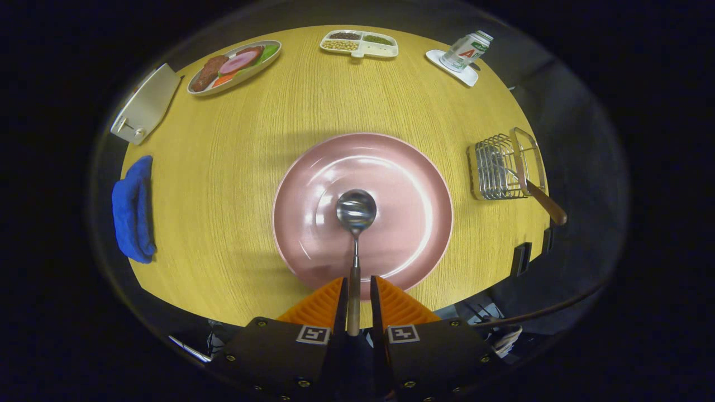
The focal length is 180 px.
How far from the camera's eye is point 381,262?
205 millimetres

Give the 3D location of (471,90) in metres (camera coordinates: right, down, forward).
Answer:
(0.244, -0.299, 0.264)

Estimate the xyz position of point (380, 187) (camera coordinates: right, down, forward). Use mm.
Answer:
(23, -27, 205)

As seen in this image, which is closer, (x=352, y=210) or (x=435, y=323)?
(x=435, y=323)

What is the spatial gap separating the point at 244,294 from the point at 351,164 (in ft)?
0.745

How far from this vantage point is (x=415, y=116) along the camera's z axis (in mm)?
229

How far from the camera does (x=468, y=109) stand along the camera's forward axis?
25.5 cm

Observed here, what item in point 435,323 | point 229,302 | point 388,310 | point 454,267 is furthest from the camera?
point 454,267

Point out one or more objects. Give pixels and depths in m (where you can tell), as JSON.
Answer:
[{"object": "pink plate", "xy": [413, 184], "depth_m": 0.211}, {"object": "white coaster", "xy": [467, 76]}, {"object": "spoon", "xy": [356, 223], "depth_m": 0.184}, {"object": "wooden-handled utensil", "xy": [544, 202]}, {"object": "wire cutlery holder", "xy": [499, 166]}, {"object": "blue cloth", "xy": [133, 209]}]

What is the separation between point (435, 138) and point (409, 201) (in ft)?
0.398

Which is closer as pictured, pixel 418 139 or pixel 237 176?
pixel 237 176

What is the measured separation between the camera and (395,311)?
0.089m

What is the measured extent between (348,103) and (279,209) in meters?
0.180

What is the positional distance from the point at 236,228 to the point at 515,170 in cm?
49.1

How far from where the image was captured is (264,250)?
0.600 feet

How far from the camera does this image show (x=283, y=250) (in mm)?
163

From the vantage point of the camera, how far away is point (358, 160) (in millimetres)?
197

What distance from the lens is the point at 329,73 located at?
0.204 m
